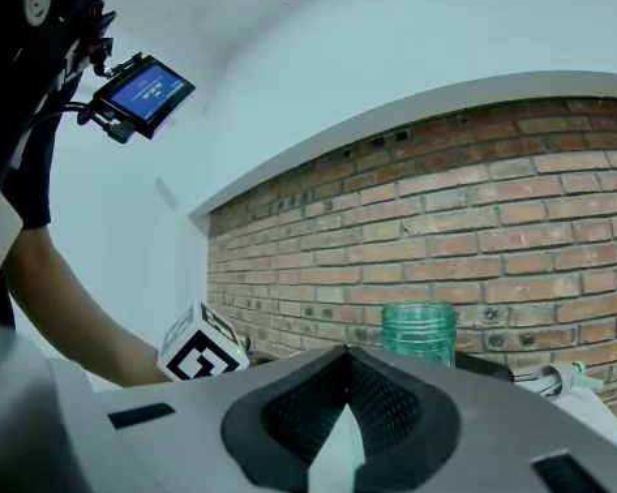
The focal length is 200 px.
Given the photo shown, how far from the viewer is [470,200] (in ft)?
1.208

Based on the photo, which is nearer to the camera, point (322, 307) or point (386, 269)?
point (386, 269)

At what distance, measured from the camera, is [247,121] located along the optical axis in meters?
0.864

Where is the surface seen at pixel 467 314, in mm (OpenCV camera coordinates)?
(358, 160, 345)

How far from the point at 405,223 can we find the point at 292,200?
1.491 feet

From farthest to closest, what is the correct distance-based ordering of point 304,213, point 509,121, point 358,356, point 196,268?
point 196,268 > point 304,213 > point 509,121 > point 358,356

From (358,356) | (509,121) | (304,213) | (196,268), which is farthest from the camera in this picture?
(196,268)

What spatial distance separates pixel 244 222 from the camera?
1004 millimetres

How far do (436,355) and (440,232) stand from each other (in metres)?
0.392

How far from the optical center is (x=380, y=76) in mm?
419

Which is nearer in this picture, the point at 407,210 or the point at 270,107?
the point at 407,210

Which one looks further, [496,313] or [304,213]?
[304,213]

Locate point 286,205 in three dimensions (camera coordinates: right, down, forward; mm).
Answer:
(-92, -166, 799)

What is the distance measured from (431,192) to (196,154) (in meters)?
1.545

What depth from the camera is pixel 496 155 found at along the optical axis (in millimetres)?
326

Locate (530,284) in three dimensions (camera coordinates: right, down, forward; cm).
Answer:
(47.0, 8.5, 25.7)

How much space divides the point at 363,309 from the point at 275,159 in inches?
22.77

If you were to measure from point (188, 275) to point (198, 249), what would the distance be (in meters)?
0.180

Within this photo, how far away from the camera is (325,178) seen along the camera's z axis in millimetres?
681

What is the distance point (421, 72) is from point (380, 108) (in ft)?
0.482

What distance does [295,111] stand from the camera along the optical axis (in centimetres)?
62.6

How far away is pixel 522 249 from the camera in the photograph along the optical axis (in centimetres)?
27.8

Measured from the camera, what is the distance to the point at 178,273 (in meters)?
1.171
